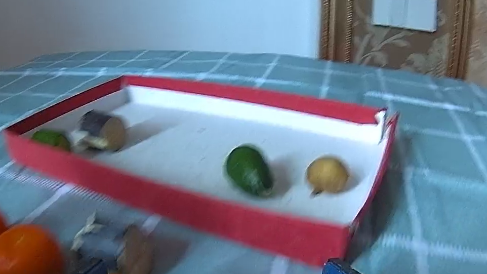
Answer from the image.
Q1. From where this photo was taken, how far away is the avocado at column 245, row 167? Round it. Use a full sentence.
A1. The depth of the avocado at column 245, row 167 is 26 cm.

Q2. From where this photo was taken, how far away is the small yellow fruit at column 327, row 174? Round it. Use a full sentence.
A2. The depth of the small yellow fruit at column 327, row 174 is 25 cm.

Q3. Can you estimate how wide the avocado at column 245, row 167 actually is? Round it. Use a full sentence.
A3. A grasp on the avocado at column 245, row 167 requires a jaw opening of about 3 cm.

